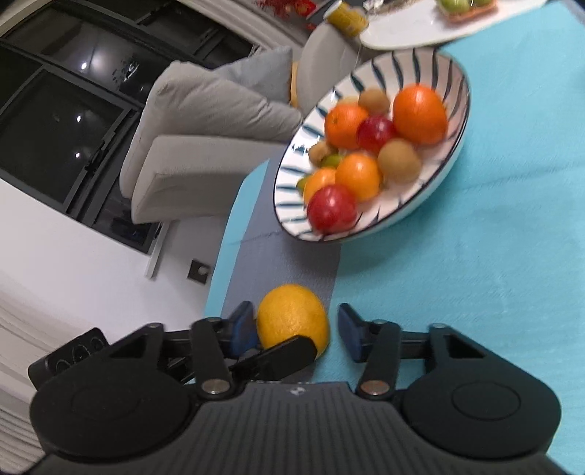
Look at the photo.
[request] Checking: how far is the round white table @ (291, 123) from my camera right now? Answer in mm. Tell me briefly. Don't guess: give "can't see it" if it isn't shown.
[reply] can't see it
[request] Quick one: how much further out is pixel (199, 136) than pixel (348, 244)? Answer in mm. Tell me briefly.
[reply] It's 280 mm deeper.
[request] Tell me the distance from the viewpoint to the grey sofa @ (205, 121). Answer in mm. Tell me briefly. Don't guess: give "can't see it" if it isn't shown.
[reply] I'd say 467 mm.
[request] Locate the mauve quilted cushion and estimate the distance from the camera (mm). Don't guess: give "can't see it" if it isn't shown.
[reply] can't see it
